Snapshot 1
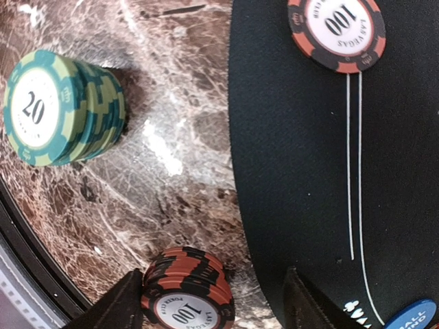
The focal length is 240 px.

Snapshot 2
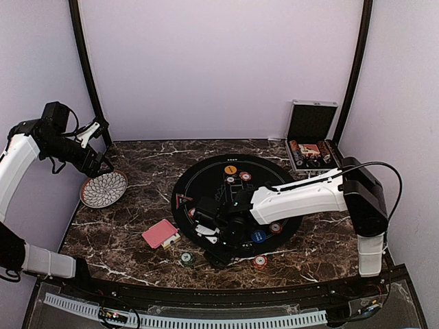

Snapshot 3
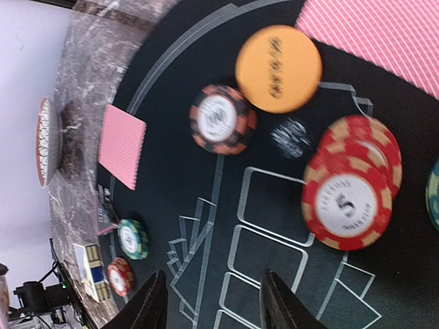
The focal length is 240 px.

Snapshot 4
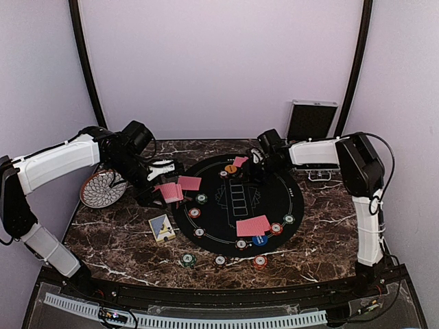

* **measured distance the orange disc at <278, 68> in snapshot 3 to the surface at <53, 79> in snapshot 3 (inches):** 24.9
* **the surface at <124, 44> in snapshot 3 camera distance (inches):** 9.2
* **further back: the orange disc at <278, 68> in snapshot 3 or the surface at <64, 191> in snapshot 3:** surface at <64, 191> in snapshot 3
